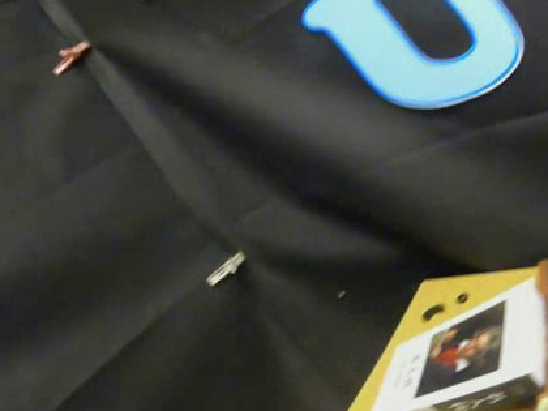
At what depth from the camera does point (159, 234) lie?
89.0cm

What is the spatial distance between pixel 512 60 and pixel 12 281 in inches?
36.59

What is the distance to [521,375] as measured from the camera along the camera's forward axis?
1.157 feet

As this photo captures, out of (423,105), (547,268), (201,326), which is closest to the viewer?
(547,268)

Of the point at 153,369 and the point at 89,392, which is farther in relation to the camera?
the point at 153,369

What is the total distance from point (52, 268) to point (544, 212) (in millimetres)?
888

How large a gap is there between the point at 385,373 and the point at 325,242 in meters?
0.342

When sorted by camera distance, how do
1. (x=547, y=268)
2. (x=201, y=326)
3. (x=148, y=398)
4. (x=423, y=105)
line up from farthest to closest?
(x=201, y=326) → (x=148, y=398) → (x=423, y=105) → (x=547, y=268)

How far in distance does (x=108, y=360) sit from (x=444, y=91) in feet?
2.661

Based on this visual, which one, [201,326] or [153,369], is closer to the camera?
[153,369]

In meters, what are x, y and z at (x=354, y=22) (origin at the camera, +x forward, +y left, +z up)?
(0.643, -0.122, 0.355)

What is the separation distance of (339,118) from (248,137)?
18.9 cm

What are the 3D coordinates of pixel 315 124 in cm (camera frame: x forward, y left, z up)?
(76.7, -7.2, 17.1)

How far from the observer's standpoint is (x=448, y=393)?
42.9 cm

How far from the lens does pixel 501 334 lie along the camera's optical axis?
442 millimetres

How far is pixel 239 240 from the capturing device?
0.953m

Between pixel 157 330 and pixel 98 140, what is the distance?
482 mm

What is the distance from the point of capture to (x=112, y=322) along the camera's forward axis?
0.767 metres

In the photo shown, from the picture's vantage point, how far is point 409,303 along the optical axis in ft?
2.889

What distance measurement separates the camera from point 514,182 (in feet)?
2.099

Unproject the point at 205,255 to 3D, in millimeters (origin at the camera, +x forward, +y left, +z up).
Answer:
(938, 152, -122)

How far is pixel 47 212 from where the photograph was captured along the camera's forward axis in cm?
75.6
